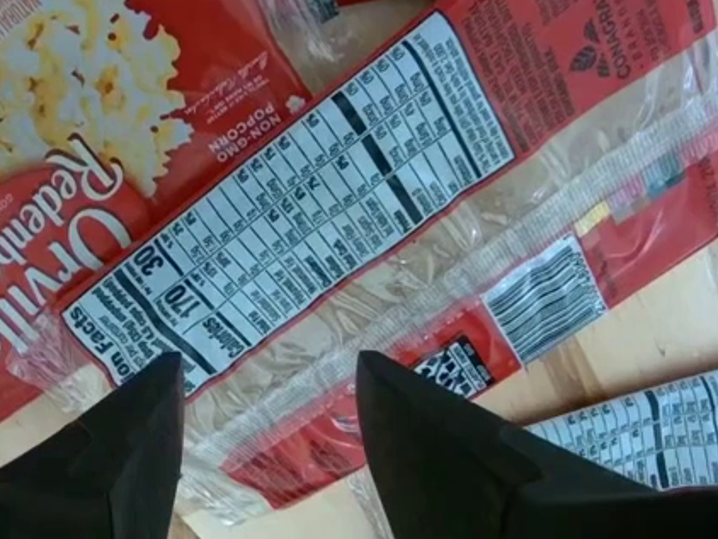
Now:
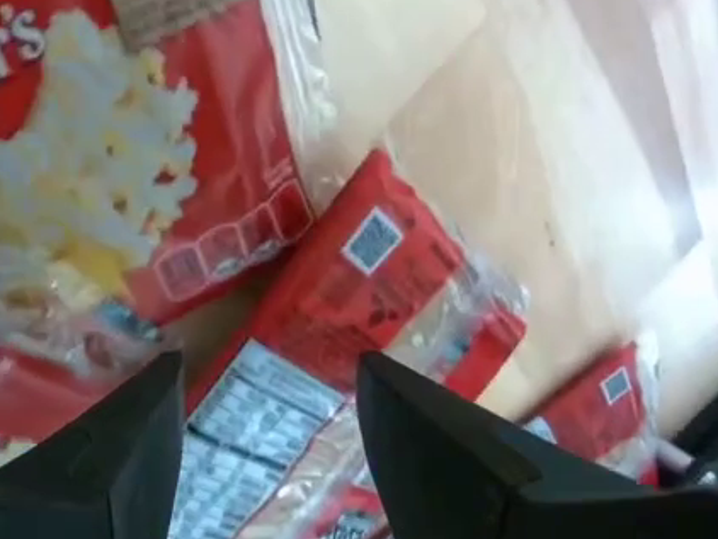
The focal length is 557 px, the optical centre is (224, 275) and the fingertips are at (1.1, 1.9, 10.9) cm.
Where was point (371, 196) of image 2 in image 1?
out of view
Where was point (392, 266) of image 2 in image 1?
out of view
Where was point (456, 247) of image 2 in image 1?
out of view
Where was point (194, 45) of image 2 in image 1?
out of view
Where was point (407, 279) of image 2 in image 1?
[636, 16]
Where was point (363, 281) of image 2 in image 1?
out of view
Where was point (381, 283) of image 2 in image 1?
[605, 5]
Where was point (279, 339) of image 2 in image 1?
[464, 26]
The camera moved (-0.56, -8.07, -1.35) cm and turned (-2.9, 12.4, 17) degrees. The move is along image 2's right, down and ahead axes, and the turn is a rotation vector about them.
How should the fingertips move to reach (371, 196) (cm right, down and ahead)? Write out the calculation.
Same point in image 1: out of view, so can't triangulate
Depth by eye ≈ 13.0 cm
Right of the camera = (x - centre x) * depth / focal length = (371 - 224) * 13.0 / 557 = 3.4 cm
Down from the camera = (y - centre y) * depth / focal length = (196 - 275) * 13.0 / 557 = -1.8 cm
Offset = (right, down, depth) - fingertips = (3.4, -1.8, 13.0) - (1.1, 1.9, 10.9) = (2.3, -3.7, 2.1) cm
Would closing now pinch that exact spot? no
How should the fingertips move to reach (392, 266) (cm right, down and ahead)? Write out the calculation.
Same point in image 1: out of view, so can't triangulate
Depth by eye ≈ 13.6 cm
Right of the camera = (x - centre x) * depth / focal length = (392 - 224) * 13.6 / 557 = 4.1 cm
Down from the camera = (y - centre y) * depth / focal length = (266 - 275) * 13.6 / 557 = -0.2 cm
Offset = (right, down, depth) - fingertips = (4.1, -0.2, 13.6) - (1.1, 1.9, 10.9) = (3.0, -2.1, 2.7) cm
Would closing now pinch that exact spot? no
